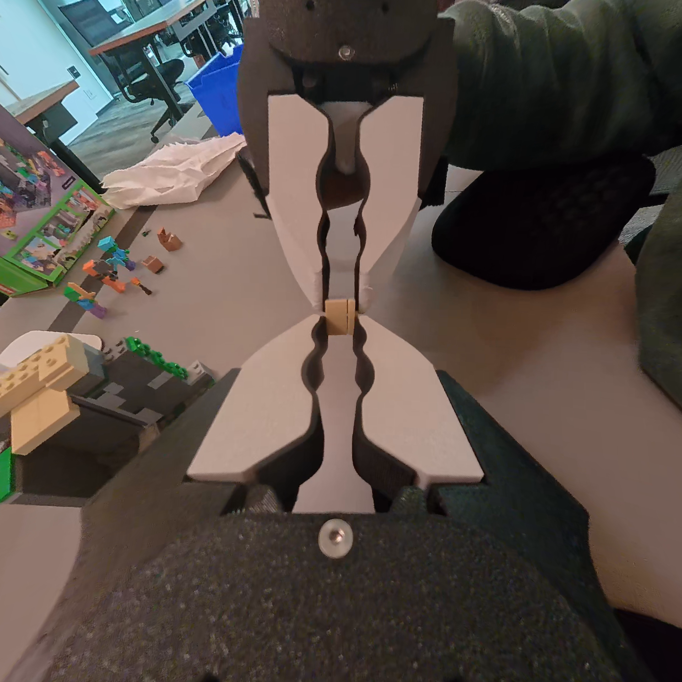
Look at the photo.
Question: So how far away from us is the grey table @ (221, 295) in this picture (millimetres)? Reply in plain English.
Answer: I'd say 313 mm.

Question: Checking: how far is the green sleeve @ (546, 81) from my camera right now (millimetres)? Reply in plain English.
Answer: Roughly 201 mm.

Question: Work out how far the spot at (57, 443) is from the camera's viewpoint. (in millimetres) Reply in plain English.
Answer: I'd estimate 193 mm.

Question: Give the depth of the spot at (529, 131) relative to the camera. (in millimetres) Reply in plain English.
Answer: I'd say 221 mm.

Question: Say the depth of the spot at (175, 430). (in millimetres) Reply in plain English.
Answer: About 72 mm from the camera.

